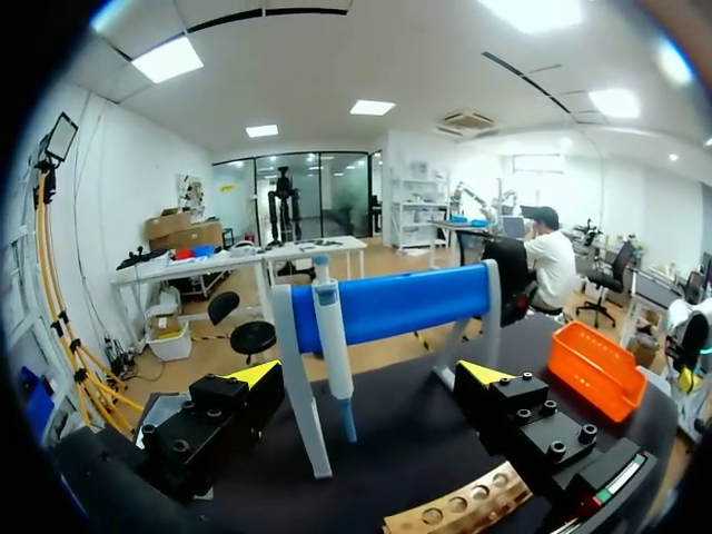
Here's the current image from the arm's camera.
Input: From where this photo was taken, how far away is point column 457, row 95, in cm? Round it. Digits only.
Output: 228
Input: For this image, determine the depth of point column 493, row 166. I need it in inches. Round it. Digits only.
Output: 194
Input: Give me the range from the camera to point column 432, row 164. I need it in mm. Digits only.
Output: 4490
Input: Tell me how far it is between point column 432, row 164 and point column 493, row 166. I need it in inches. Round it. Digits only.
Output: 76
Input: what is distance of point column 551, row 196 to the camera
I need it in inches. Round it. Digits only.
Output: 157
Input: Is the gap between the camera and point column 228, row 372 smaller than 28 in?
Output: no
